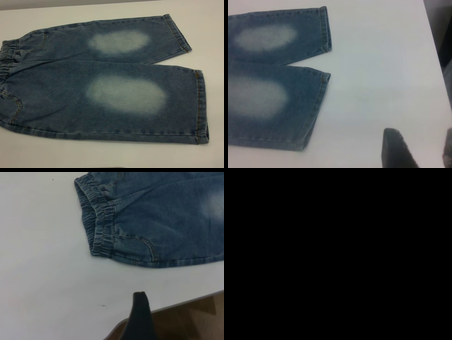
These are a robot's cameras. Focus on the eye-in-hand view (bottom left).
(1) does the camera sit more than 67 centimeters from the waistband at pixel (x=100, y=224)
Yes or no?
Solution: no
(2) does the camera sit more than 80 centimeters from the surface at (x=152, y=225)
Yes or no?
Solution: no
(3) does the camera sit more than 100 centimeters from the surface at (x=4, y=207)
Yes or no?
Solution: no
